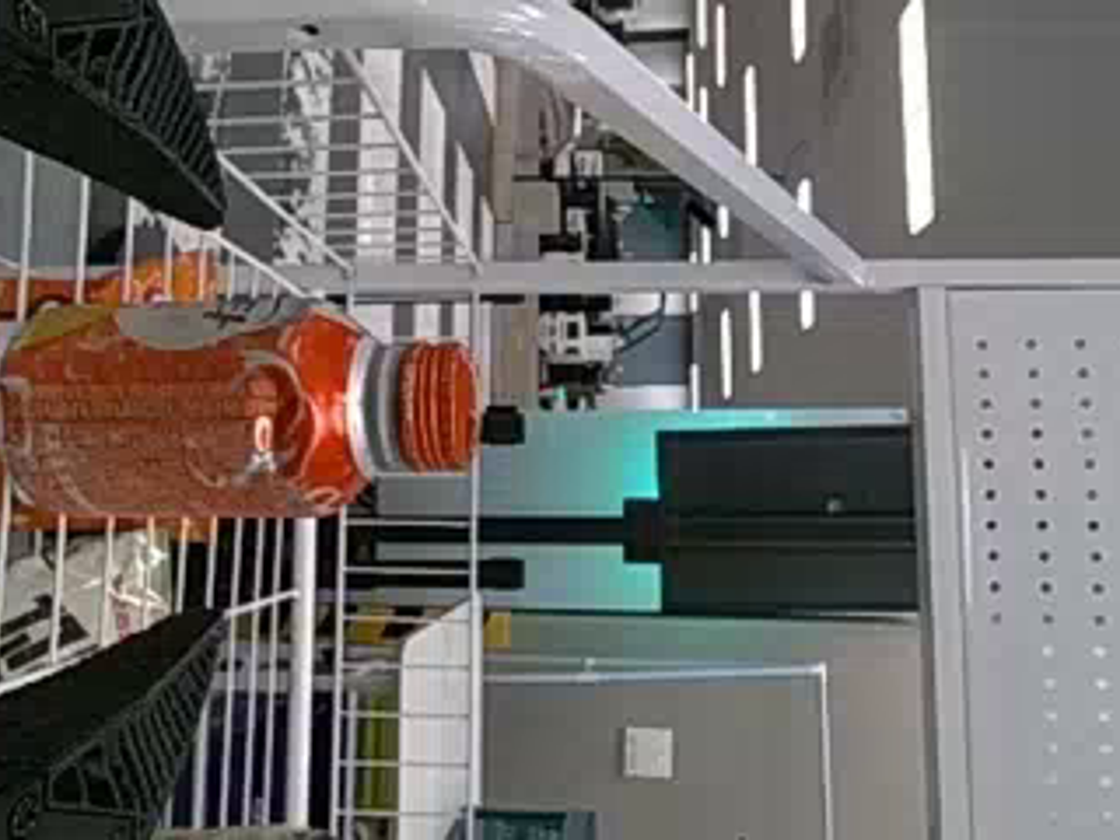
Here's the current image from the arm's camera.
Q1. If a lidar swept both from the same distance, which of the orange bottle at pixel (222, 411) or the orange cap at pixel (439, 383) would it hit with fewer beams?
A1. The orange cap

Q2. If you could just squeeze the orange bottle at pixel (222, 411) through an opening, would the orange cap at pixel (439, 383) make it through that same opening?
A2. Yes

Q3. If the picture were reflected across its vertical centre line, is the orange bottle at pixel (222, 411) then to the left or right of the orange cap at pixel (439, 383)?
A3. Right

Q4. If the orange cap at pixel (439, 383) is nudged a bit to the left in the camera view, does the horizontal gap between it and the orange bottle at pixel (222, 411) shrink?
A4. Yes

